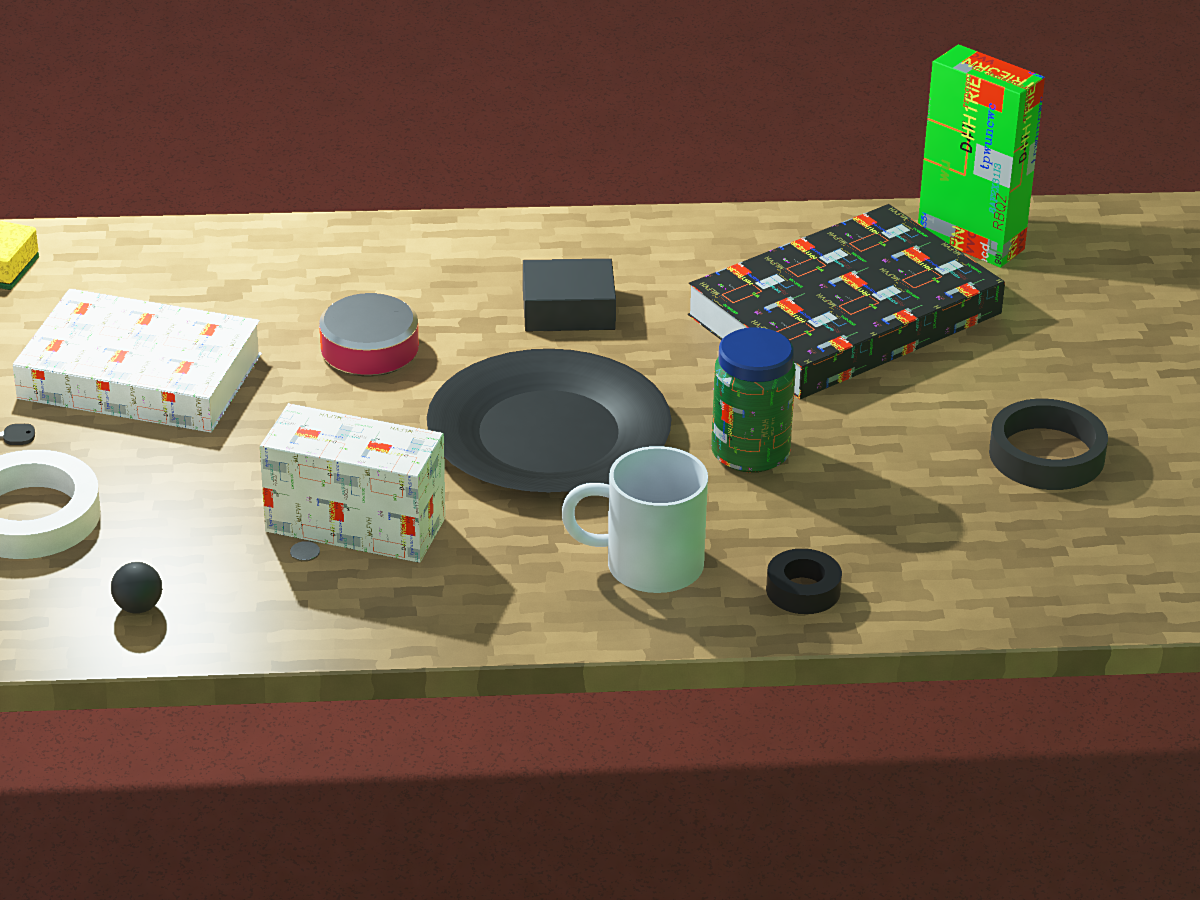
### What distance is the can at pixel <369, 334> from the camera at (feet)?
8.3

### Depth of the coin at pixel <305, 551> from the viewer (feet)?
7.7

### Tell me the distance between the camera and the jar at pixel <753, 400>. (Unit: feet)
7.8

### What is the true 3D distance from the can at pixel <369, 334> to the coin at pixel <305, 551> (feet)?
0.9

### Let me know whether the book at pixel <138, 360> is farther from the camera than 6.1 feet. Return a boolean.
true

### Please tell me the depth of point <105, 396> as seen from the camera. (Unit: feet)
8.1

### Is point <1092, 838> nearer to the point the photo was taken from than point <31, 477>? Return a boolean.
false

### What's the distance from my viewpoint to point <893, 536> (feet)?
7.8

